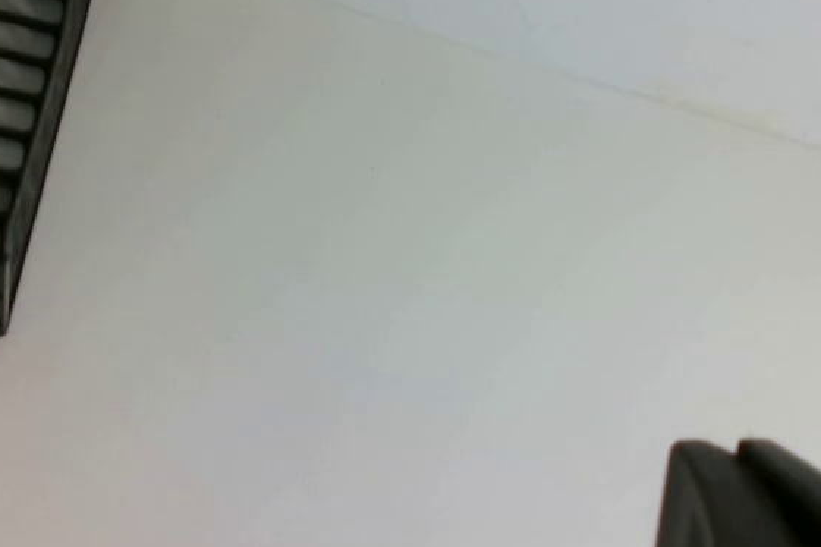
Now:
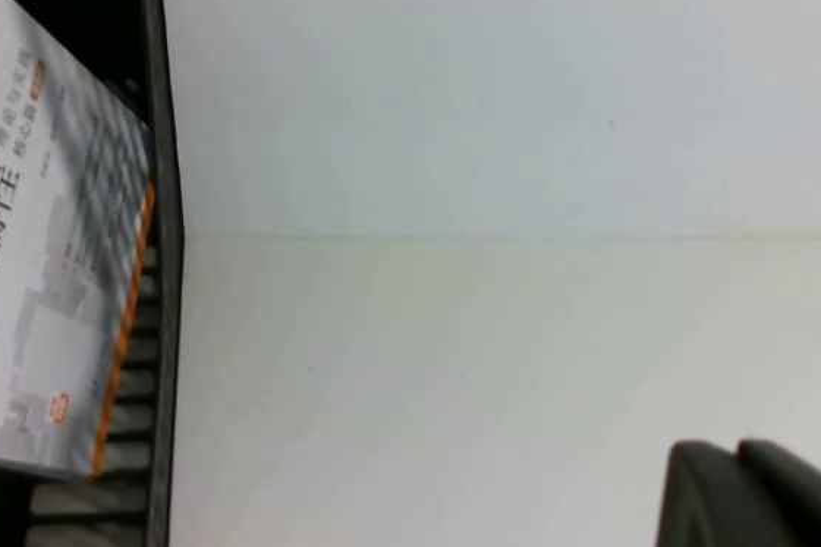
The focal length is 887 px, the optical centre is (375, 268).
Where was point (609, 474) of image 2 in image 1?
[490, 297]
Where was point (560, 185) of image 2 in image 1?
out of view
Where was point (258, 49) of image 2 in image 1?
out of view
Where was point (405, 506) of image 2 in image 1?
[285, 279]
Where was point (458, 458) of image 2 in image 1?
[349, 246]
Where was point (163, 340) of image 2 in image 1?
[61, 37]
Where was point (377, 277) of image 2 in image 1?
[310, 42]
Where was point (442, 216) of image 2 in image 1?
out of view
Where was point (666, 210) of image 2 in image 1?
[620, 54]
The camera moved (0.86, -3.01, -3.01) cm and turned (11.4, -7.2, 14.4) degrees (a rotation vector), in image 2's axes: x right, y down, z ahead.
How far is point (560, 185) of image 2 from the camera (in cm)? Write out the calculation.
Same point in image 1: out of view, so can't triangulate
Estimated depth: about 60.4 cm
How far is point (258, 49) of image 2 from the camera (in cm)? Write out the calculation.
Same point in image 1: out of view, so can't triangulate
Estimated depth: about 49.7 cm
